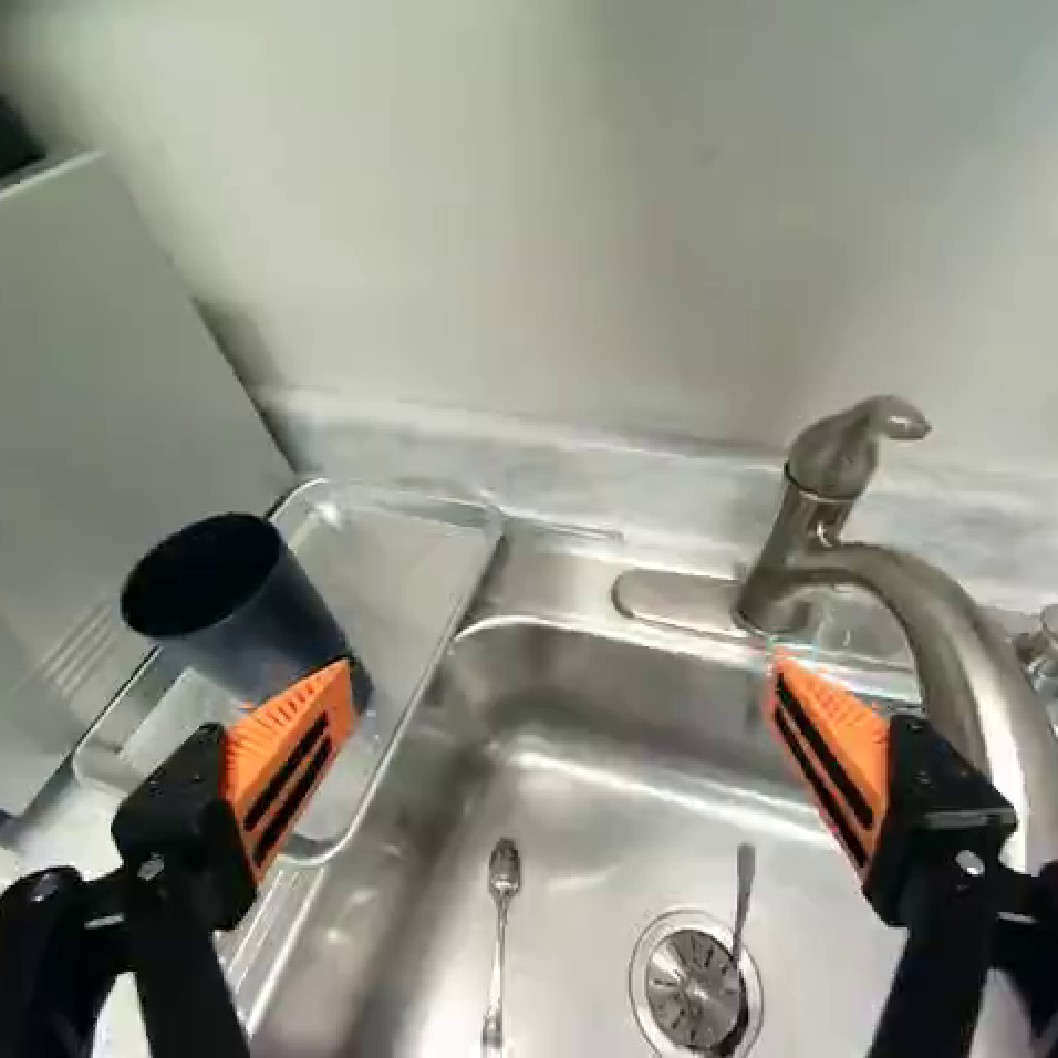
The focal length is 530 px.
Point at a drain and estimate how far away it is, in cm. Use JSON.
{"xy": [696, 997], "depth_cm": 46.5}
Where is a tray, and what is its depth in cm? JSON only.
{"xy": [395, 558], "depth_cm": 52.4}
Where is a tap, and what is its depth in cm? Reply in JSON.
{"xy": [981, 702], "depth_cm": 19.1}
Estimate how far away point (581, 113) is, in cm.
31.4
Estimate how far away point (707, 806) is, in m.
0.549
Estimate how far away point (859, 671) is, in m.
0.416
